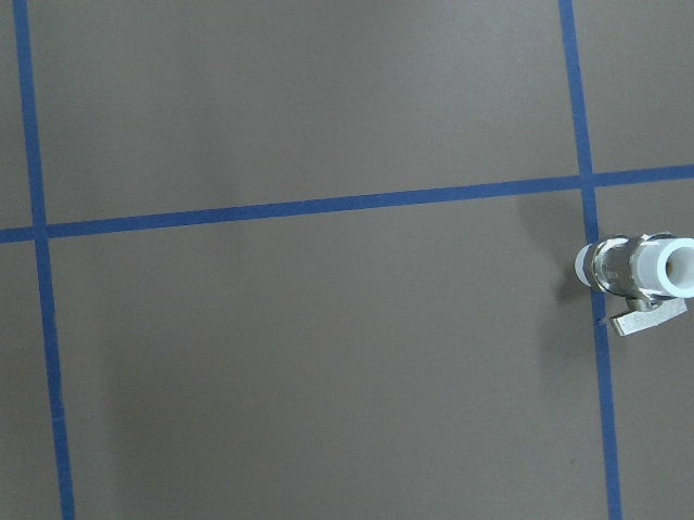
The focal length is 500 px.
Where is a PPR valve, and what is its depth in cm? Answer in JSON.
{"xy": [646, 270], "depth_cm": 32.0}
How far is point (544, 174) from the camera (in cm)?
36.7
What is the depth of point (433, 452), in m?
0.37
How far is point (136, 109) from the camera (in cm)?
36.9
